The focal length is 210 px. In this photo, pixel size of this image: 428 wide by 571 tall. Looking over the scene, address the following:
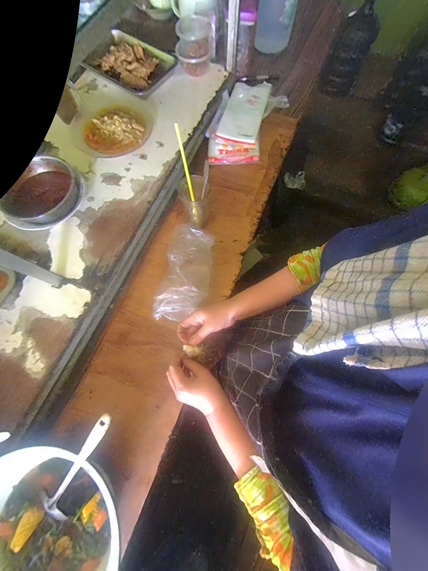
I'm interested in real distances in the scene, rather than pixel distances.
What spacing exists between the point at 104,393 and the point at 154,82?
946 millimetres

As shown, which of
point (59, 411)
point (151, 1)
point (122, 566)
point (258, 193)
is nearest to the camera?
point (122, 566)

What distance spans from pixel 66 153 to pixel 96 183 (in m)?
0.14

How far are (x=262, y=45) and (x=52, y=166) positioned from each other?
1.00 meters

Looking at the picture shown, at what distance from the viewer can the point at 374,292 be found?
16.6 cm

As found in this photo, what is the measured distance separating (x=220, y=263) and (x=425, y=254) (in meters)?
0.41

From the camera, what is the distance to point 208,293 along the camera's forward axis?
0.49m

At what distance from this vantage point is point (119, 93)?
65.9cm

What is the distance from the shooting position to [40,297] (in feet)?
1.54

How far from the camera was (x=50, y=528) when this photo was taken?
37.3 centimetres

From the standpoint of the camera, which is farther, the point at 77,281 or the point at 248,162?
the point at 248,162

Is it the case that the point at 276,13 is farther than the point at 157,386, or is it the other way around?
the point at 276,13

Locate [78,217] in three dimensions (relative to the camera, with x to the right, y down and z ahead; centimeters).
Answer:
(-35.3, -17.6, 53.5)

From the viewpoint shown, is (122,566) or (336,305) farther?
(122,566)

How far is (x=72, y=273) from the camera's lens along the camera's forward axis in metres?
0.48

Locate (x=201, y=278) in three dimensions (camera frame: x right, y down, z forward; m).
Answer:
(-0.032, -0.018, 0.510)

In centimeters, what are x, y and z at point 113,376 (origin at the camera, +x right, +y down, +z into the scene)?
(-22.9, 20.9, 46.9)

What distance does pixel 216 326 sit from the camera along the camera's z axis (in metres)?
0.39

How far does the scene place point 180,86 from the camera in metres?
0.66

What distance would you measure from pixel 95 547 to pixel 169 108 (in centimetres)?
105.2

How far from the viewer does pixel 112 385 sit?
46.2 cm

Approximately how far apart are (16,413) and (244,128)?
0.89 metres

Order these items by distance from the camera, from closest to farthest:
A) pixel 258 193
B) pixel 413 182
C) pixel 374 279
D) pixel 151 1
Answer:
pixel 374 279
pixel 258 193
pixel 151 1
pixel 413 182
